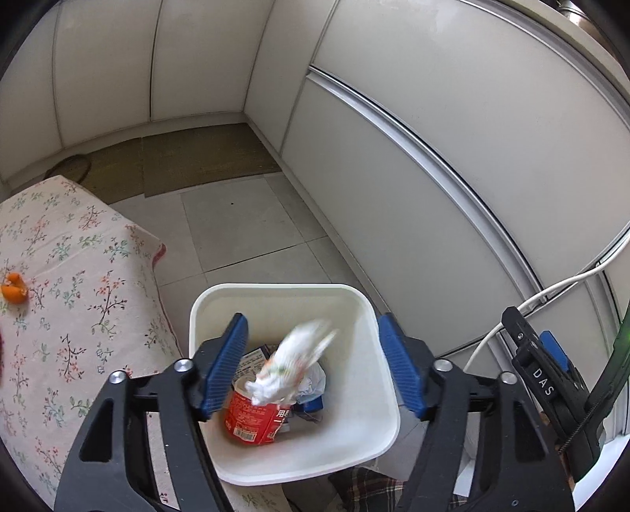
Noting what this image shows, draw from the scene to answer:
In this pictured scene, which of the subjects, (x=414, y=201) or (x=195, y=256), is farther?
(x=195, y=256)

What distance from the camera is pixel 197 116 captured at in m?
0.79

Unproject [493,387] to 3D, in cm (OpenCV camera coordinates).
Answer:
(6.7, 4.8, 6.2)

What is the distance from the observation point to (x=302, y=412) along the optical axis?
0.39 meters

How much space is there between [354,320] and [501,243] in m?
0.26

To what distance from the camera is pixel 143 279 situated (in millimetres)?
268

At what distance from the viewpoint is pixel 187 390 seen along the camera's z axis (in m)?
0.06

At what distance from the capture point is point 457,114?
28.2 cm

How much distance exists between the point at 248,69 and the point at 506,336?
1.13 m

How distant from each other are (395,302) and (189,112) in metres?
0.99

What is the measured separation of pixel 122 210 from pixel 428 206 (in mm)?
780

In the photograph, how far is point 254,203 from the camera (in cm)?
71.3

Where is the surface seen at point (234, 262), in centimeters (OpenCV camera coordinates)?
(-19.9, 1.3, 58.1)

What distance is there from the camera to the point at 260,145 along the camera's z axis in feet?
2.95

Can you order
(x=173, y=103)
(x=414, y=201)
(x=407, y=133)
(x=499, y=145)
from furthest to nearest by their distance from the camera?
(x=173, y=103), (x=414, y=201), (x=407, y=133), (x=499, y=145)

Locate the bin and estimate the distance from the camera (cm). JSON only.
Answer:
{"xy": [360, 368], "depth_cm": 31.0}

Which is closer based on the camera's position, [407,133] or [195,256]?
[407,133]

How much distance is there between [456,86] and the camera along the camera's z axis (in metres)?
0.26

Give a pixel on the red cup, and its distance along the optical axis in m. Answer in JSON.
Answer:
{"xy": [252, 422], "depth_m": 0.285}
